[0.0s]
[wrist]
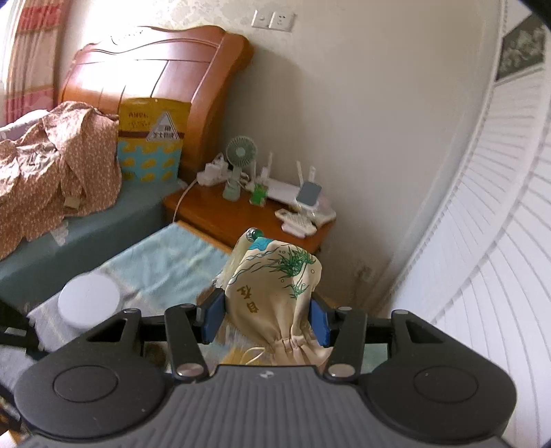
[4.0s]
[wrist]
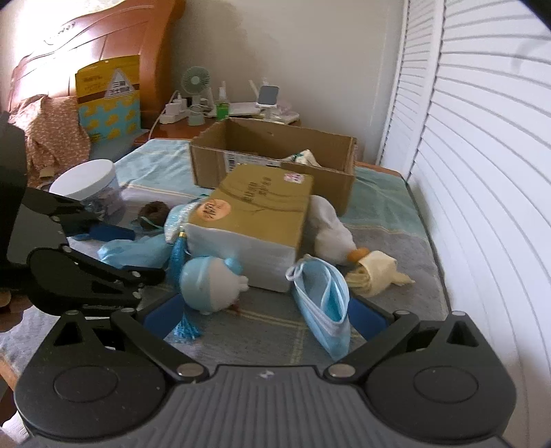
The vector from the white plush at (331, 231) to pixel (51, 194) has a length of 27.6 centimetres.
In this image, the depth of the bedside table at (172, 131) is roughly 75.9 centimetres.
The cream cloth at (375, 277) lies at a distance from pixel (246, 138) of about 33.4 centimetres.
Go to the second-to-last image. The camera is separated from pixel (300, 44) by 74.4 centimetres.
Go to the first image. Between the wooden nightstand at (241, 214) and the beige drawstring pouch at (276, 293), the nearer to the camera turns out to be the beige drawstring pouch.
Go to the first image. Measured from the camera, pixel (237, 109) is 95.7 centimetres away.
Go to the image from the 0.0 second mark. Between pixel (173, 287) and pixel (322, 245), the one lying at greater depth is pixel (322, 245).
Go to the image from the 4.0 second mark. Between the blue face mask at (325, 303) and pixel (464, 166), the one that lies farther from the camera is pixel (464, 166).
